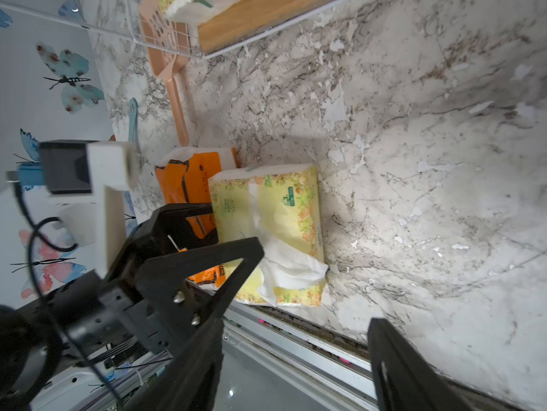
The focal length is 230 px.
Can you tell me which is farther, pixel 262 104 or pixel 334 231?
pixel 262 104

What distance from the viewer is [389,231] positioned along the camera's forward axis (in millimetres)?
185

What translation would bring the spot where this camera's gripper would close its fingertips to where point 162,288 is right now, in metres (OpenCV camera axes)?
(-0.073, -0.004, 0.046)

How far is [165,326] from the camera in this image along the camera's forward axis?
0.15 m

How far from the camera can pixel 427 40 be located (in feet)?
0.46

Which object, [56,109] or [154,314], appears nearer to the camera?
[154,314]

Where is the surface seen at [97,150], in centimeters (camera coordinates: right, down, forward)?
(-10.1, -3.0, 14.0)

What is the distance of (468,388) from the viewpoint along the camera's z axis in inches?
6.66

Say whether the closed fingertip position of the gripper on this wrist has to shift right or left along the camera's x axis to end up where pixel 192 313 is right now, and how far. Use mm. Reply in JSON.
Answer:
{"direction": "left", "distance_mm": 59}

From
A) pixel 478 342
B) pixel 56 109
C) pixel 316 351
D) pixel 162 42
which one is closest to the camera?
pixel 478 342

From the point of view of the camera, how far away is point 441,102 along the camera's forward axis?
0.470 feet

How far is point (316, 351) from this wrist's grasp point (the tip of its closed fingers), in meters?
0.22

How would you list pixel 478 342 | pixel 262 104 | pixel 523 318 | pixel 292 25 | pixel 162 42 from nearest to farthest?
pixel 523 318
pixel 478 342
pixel 292 25
pixel 262 104
pixel 162 42

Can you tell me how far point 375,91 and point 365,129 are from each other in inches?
1.05

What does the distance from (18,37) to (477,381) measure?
95.1 cm

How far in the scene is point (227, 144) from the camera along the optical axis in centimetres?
30.9

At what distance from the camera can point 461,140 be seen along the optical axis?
14.0 cm

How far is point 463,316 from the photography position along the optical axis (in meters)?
0.16

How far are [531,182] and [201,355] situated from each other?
0.619 feet

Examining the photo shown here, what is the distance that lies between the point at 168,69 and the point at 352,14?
25.8cm

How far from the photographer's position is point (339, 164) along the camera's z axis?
0.20m

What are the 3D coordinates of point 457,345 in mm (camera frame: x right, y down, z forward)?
(143, 101, 168)

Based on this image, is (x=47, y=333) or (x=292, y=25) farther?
(x=292, y=25)

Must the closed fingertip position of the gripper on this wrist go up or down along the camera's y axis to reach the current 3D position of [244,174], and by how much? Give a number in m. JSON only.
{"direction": "up", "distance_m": 0.075}

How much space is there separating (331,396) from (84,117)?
0.79 metres

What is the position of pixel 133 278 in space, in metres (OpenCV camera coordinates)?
(-0.093, 0.045, 0.162)

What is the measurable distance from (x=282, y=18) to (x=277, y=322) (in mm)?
318
